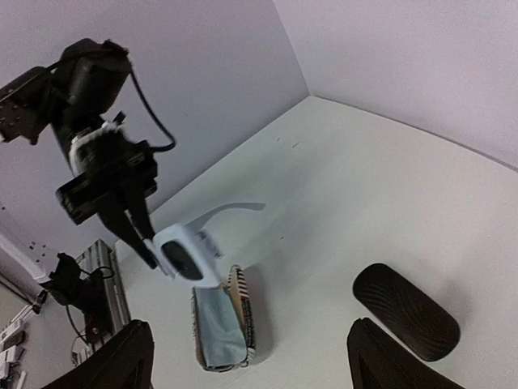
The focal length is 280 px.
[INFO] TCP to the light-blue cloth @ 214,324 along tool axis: 19.7 cm
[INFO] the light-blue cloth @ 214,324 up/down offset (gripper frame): 25.3 cm down
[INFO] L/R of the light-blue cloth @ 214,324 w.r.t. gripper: Left
